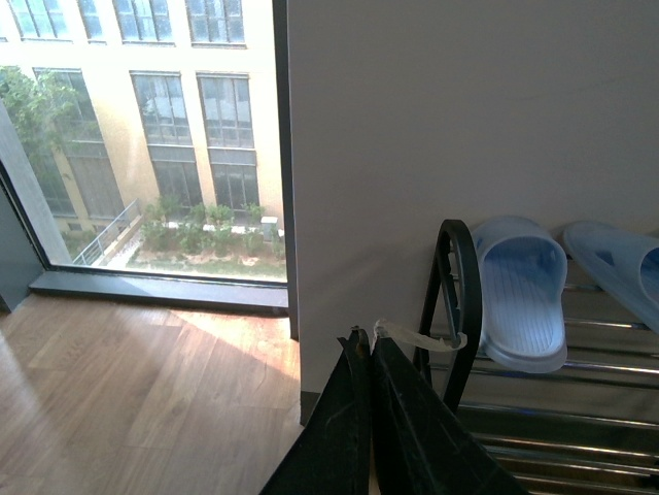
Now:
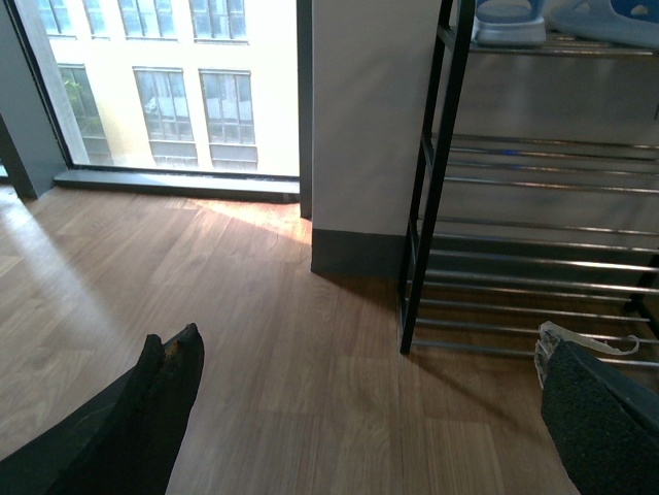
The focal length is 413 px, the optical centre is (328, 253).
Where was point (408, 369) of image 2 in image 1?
hidden
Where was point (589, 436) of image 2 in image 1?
on the gripper
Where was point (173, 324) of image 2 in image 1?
hidden
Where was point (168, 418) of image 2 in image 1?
on the gripper
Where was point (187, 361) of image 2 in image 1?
on the gripper
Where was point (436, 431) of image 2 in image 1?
hidden
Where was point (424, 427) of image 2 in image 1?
hidden
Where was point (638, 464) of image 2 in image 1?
on the gripper
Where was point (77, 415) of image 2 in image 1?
on the gripper
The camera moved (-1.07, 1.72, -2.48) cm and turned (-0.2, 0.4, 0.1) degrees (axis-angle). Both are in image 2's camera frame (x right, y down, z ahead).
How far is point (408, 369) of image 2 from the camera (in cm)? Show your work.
In image 1: hidden, so can't triangulate
Depth by eye: about 75.0 cm
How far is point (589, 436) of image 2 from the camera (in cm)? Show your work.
In image 1: it moves with the camera, so can't triangulate
Depth by eye: about 8.0 cm
